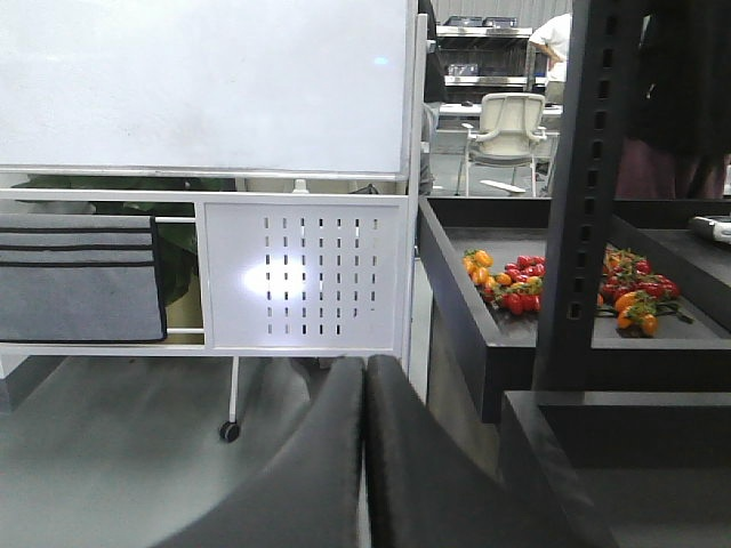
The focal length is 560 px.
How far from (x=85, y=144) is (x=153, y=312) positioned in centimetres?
37.5

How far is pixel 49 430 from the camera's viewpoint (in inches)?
64.93

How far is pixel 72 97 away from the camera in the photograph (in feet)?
3.637

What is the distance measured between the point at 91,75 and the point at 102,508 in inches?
39.14

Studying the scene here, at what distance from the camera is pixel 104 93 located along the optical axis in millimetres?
1109

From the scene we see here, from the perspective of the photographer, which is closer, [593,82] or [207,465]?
[593,82]

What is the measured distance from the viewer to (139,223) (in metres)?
1.185

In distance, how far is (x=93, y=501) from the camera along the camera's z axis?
138.6cm

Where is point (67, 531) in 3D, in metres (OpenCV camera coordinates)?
(-0.671, 0.625, 1.298)

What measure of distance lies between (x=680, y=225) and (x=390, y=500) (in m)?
1.423

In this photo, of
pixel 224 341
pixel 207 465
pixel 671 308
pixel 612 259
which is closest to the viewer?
pixel 671 308

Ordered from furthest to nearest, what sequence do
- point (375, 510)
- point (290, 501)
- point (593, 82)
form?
point (593, 82) → point (375, 510) → point (290, 501)

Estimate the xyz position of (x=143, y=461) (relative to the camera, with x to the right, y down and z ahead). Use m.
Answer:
(-0.588, 0.548, 1.527)

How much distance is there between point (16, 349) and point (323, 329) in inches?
26.68

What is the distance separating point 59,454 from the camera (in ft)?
5.076

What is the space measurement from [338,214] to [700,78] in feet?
3.647

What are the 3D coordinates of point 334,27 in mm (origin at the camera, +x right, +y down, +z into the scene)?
(-56, -439, 1087)

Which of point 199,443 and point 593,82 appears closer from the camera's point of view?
point 593,82

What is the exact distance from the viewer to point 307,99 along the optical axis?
112.3 cm

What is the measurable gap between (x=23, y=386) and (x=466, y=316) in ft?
5.328

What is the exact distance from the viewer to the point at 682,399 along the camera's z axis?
538 mm

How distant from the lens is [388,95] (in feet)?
3.686
